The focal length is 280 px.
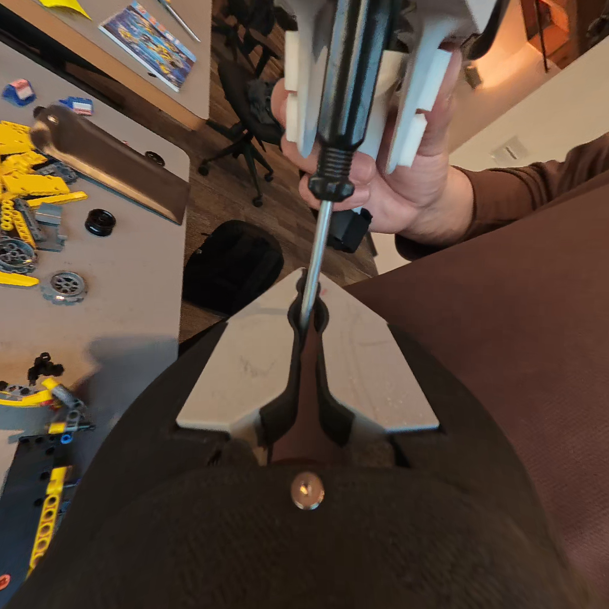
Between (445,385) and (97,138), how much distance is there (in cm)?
57.9

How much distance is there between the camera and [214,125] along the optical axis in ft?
5.525

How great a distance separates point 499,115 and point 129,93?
399.0 cm

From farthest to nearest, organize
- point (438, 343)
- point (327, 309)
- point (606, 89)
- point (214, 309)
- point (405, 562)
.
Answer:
point (606, 89), point (214, 309), point (438, 343), point (327, 309), point (405, 562)

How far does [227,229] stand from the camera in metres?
1.027

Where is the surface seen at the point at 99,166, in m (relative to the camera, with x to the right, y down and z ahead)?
(-0.305, -0.206, 0.412)

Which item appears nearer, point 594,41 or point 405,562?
point 405,562

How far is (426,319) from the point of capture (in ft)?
0.699

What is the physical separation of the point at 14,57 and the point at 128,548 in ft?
2.201

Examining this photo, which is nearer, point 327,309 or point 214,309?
point 327,309

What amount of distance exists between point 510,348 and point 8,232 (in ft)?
1.612

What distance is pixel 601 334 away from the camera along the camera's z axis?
15.3 centimetres

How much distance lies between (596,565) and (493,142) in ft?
10.453

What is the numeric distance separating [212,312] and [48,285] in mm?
989

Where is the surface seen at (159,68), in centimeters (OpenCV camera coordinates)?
(-26.4, -43.0, 49.7)

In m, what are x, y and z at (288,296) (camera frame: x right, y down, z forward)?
(-0.006, -0.003, 0.109)

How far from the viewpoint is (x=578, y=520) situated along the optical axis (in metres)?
0.131

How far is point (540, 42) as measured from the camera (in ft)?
12.308

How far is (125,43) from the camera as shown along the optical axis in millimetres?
459

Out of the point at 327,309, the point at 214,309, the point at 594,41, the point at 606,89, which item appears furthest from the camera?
the point at 594,41

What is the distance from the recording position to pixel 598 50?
201.9 cm

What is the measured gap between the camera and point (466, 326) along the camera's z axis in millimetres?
195

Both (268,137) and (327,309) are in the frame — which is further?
(268,137)
